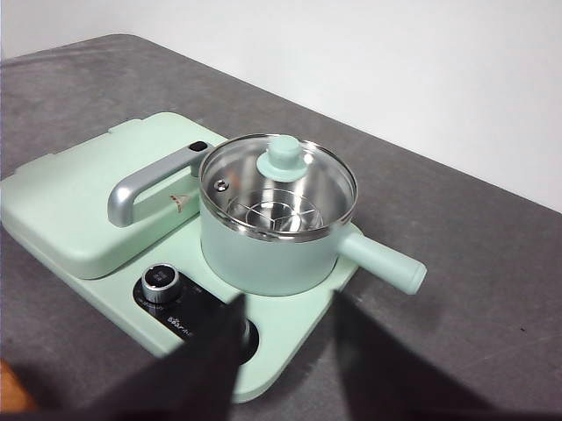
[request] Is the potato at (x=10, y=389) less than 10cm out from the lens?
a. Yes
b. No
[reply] b
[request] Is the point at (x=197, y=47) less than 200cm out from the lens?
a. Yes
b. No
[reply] a
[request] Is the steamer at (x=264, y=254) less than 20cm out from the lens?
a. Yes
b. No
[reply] b
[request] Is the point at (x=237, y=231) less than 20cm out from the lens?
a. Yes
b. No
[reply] b
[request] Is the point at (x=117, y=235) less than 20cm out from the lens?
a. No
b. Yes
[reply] a
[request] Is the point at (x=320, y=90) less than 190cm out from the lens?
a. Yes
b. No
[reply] a
